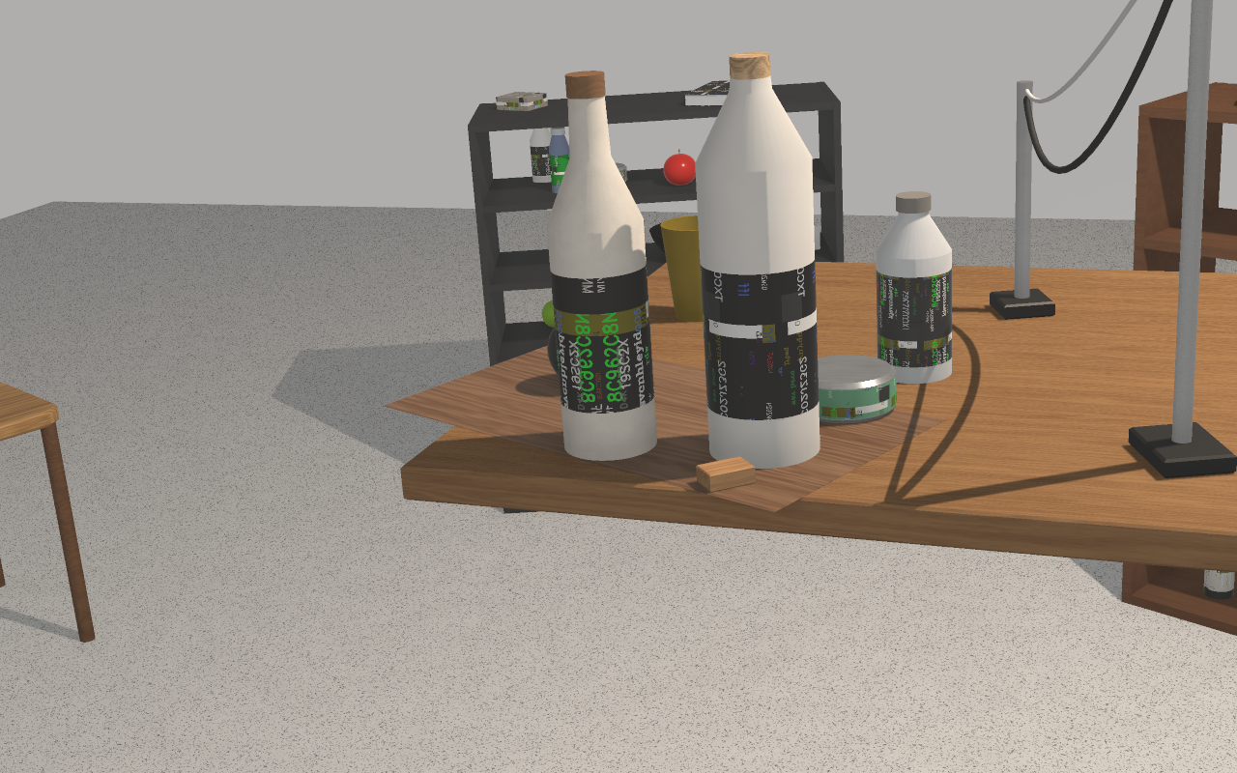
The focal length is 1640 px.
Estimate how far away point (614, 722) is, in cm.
266.8
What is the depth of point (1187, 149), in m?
1.156
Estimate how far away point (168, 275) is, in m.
5.808
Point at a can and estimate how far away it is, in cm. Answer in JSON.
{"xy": [855, 388], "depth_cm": 133.8}
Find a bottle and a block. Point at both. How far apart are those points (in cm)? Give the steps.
Bottle: pixel (758, 276), depth ≈ 121.9 cm
Block: pixel (726, 473), depth ≈ 122.9 cm
Gap across the image ≈ 14.9 cm
Depth gap = 122.9 - 121.9 = 1.0 cm
Total distance = √(gap across the image² + depth gap²) = √(14.9² + 1.0²) = 14.9 cm
